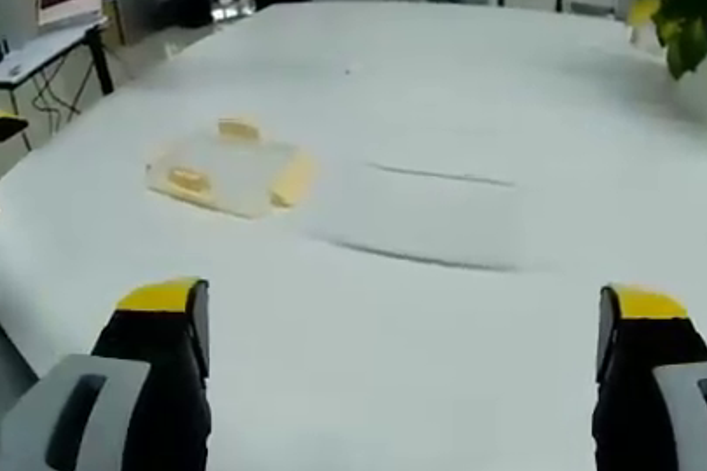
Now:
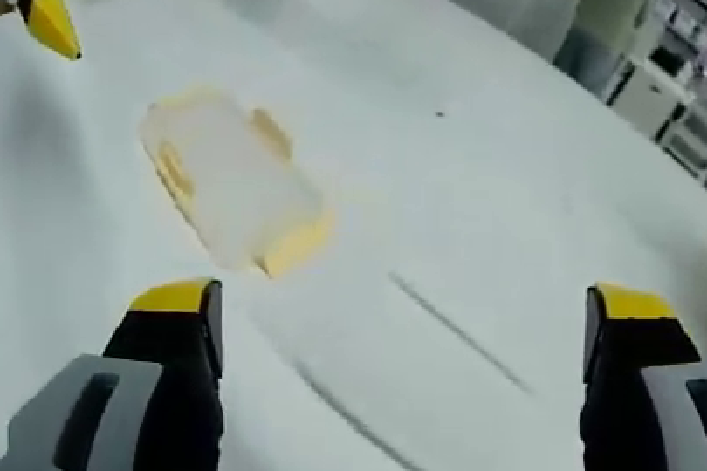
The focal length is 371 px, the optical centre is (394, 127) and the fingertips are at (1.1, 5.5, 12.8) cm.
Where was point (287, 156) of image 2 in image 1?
[257, 138]
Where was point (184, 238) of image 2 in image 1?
[217, 217]
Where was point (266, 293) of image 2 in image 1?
[293, 216]
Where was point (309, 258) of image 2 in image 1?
[308, 182]
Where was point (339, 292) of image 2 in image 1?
[340, 189]
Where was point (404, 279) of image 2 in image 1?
[383, 165]
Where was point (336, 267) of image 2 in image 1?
[329, 178]
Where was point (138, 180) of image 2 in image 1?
[165, 208]
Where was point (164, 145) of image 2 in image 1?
[173, 171]
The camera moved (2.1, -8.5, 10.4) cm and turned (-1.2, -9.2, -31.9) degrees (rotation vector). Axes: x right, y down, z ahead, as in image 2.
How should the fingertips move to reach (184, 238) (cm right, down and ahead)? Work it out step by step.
Match in image 1: (217, 217)
Lens distortion: too large to triangulate
Depth by eye ~ 22.5 cm
Right of the camera ~ -15.0 cm
Down from the camera ~ 7.9 cm
From the fingertips = (right, down, depth) - fingertips = (-15.0, 7.9, 22.5) - (1.1, 5.5, 12.8) = (-16.1, 2.4, 9.7) cm
Between the fingers? no
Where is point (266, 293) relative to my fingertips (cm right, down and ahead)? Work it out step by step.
Match in image 1: (293, 216)
Lens distortion: too large to triangulate
Depth by eye ~ 22.1 cm
Right of the camera ~ -8.6 cm
Down from the camera ~ 11.2 cm
From the fingertips = (right, down, depth) - fingertips = (-8.6, 11.2, 22.1) - (1.1, 5.5, 12.8) = (-9.7, 5.7, 9.3) cm
Between the fingers? no
